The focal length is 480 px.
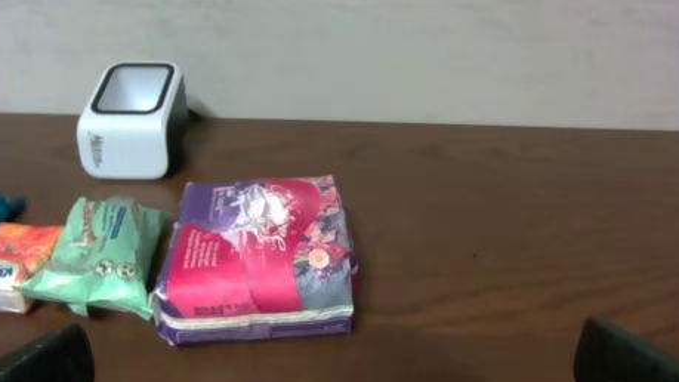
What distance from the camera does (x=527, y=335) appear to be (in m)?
0.318

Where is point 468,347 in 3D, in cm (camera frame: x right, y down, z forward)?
(8.2, 10.0, 30.8)

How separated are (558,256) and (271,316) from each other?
0.790ft

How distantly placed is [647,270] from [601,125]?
29.2 centimetres

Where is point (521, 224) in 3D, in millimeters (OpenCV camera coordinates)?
(161, 30, 428)

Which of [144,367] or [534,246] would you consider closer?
[144,367]

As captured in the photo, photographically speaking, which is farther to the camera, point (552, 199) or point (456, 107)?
point (456, 107)

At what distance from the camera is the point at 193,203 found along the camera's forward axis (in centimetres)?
33.8

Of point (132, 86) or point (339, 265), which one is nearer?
point (339, 265)

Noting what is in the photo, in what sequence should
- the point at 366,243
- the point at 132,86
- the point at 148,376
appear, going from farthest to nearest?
the point at 132,86, the point at 366,243, the point at 148,376

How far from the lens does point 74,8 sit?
0.537m

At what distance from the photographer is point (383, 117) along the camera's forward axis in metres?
0.609

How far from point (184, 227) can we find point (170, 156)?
18.9 cm

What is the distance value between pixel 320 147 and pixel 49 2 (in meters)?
0.349

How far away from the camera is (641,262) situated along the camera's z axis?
386 mm

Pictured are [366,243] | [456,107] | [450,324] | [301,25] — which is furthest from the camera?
[456,107]

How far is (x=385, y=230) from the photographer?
0.414m

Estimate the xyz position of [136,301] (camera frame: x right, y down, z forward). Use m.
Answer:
(-0.133, 0.072, 0.310)

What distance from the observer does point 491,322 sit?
1.075ft

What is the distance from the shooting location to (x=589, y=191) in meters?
0.481

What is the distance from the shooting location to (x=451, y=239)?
1.332 feet

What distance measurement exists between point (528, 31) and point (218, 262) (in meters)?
0.455

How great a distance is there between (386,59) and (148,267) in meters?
0.366
